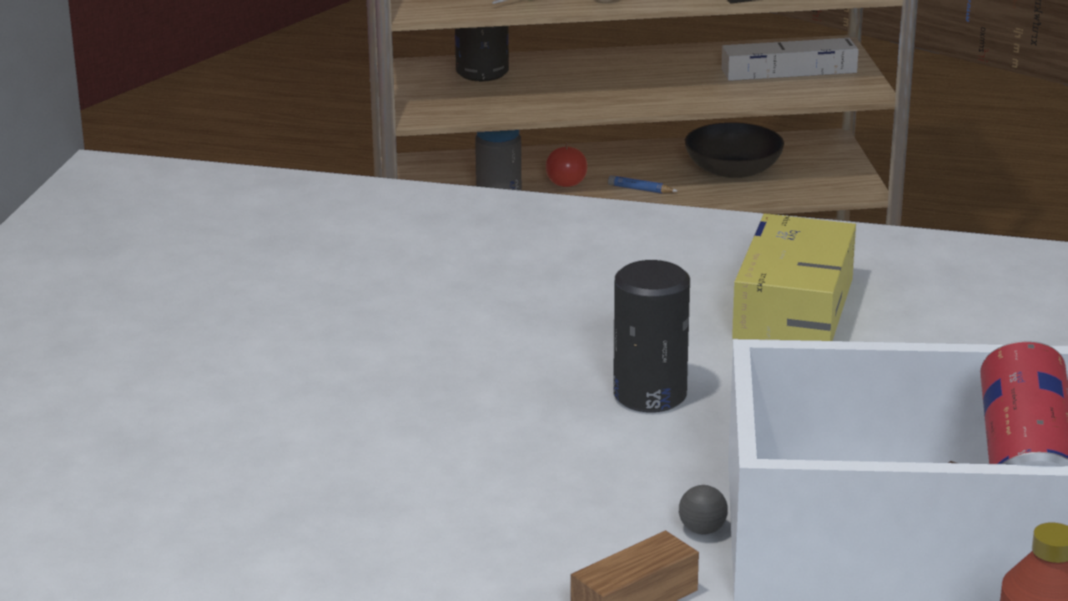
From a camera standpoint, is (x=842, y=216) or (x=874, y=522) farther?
(x=842, y=216)

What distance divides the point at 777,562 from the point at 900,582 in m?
0.095

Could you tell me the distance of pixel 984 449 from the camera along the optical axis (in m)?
1.845

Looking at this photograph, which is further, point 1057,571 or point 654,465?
point 654,465

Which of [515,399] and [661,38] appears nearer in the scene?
[515,399]

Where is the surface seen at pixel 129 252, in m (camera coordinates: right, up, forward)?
(-0.409, 0.049, 2.249)

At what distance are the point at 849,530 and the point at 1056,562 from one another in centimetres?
19.7

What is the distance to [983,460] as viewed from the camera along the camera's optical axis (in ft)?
6.068

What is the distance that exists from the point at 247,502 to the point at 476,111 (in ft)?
4.149

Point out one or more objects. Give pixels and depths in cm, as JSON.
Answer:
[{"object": "block", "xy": [641, 573], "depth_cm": 167.1}]

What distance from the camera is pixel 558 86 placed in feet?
10.145

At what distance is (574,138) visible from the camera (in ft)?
13.366

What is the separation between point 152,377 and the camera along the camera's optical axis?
79.51 inches

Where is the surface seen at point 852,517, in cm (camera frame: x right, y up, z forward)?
(23.8, -16.2, 166.2)

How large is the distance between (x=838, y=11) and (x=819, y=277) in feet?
8.484

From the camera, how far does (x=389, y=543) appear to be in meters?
1.777

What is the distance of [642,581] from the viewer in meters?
1.667

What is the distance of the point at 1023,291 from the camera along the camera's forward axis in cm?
215.8
